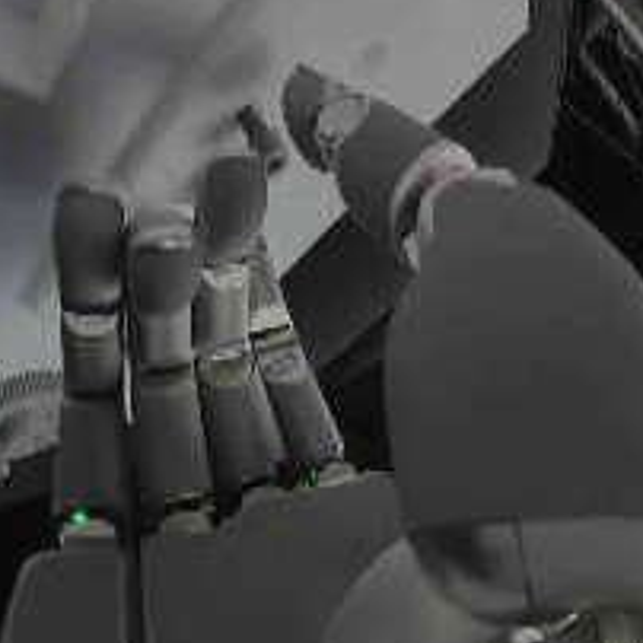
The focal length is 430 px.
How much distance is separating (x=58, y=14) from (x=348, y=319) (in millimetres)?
497

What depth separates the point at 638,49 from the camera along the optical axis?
678 mm

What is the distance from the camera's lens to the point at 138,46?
0.10 m

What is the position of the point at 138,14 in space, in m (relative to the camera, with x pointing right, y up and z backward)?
(-0.048, 0.060, -0.090)

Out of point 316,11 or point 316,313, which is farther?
point 316,313

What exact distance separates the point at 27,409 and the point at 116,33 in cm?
17.2

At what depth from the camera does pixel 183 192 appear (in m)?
0.15

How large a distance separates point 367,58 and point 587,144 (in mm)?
2805

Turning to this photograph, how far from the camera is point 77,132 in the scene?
0.11m

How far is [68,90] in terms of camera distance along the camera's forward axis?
95mm

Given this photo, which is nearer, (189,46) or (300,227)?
(189,46)

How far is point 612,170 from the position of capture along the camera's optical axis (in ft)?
7.19

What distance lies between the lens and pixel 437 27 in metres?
0.16

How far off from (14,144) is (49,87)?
0.02 meters

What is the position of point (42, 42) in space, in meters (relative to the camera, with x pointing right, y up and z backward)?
(-0.068, 0.050, -0.081)

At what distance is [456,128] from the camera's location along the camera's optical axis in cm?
26.4

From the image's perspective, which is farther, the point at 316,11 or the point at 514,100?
the point at 514,100

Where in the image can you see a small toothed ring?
(1, 418)
